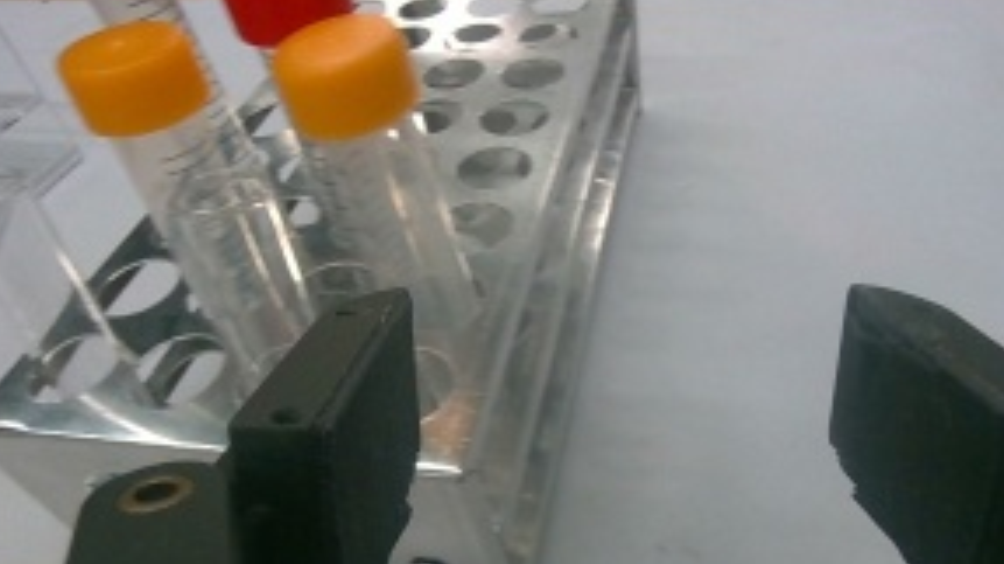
how wide would u say the orange cap @ (134, 78) is
Tell me briefly.
Answer: From the image, the width of the orange cap @ (134, 78) is estimated at 2.0 cm.
Along the viewing direction, how far away is the orange cap @ (134, 78)? Tell me briefly.
Answer: From the viewpoint of this photo, the orange cap @ (134, 78) is 12.1 cm away.
